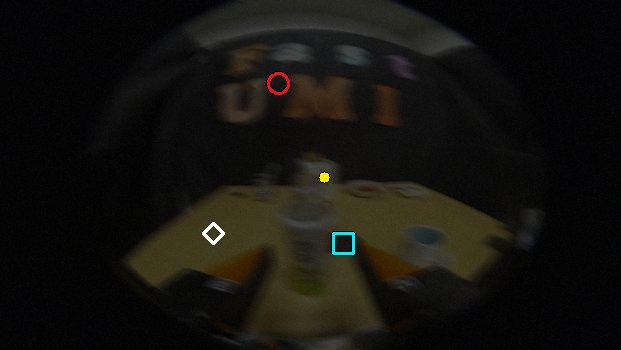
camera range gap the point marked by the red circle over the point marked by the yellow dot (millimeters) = 149
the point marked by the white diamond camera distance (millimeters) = 349
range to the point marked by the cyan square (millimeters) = 335
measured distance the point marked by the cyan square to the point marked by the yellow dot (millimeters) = 288
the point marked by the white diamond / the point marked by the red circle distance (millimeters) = 866
